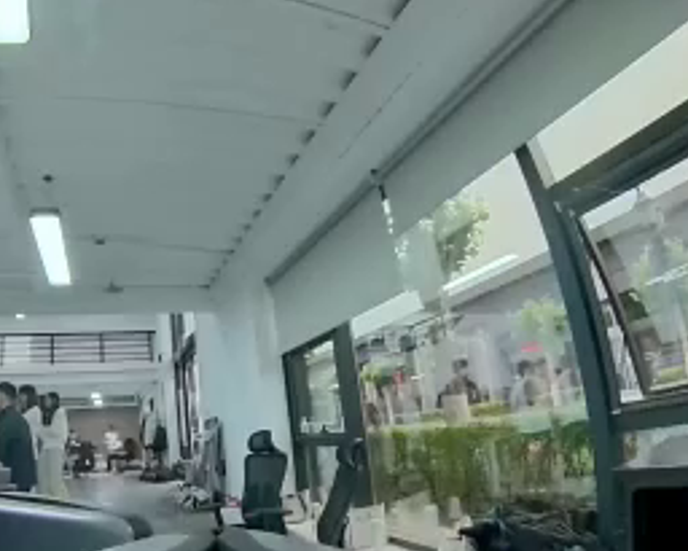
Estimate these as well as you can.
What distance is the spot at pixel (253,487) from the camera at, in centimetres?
Somewhere near 275.0 cm.

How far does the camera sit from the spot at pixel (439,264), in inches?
It's roughly 86.7 in from the lens.

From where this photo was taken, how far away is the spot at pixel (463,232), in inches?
Depth: 81.9 in.

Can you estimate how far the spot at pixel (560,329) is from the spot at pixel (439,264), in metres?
The distance is about 0.724 m.

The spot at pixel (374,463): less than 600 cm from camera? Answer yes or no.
Yes.

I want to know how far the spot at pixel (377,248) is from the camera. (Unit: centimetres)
The spot at pixel (377,248) sits about 249.2 cm away.

